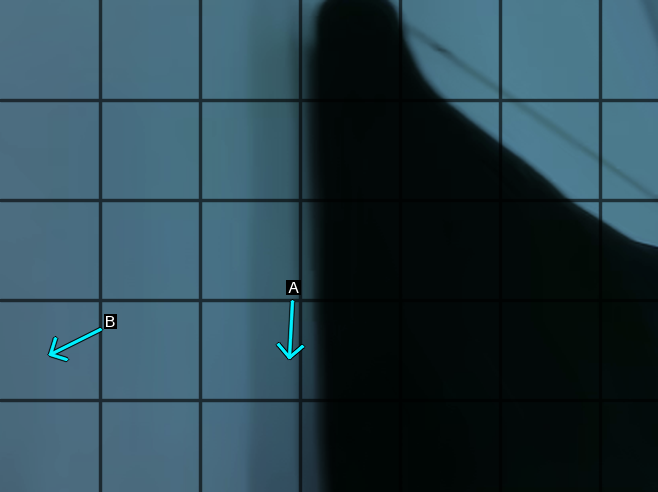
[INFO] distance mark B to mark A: 0.082 m.
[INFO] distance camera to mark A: 0.276 m.
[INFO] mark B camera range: 0.210 m.
